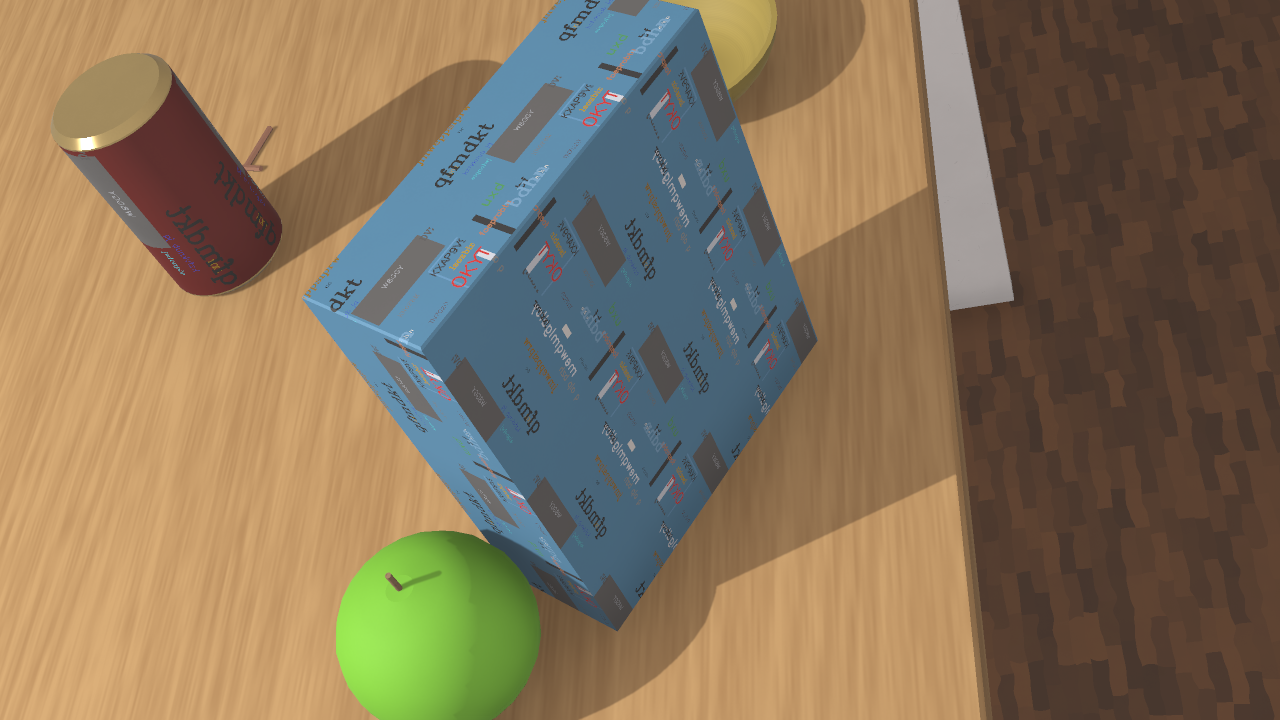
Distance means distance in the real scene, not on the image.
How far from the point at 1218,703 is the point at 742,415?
2.356 ft

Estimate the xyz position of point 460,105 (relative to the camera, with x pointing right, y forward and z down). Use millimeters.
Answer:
(-100, 850, -142)

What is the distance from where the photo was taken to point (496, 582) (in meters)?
0.58

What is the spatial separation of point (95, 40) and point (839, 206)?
55.8cm

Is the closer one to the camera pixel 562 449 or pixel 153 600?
pixel 562 449

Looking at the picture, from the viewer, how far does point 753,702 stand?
581 millimetres

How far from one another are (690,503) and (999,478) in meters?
0.79

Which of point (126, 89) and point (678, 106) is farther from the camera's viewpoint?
point (126, 89)

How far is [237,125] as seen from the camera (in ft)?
2.96

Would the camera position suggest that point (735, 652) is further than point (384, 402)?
Yes

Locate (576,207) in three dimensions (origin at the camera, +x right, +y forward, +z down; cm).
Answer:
(-2.1, 50.9, -5.1)

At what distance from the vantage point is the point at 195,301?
2.692 feet

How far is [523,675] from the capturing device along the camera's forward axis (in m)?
0.58

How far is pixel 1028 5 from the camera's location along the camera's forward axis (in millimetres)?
1700

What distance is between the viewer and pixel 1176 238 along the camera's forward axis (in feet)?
4.76

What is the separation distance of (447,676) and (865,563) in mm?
169

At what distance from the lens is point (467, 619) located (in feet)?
1.85
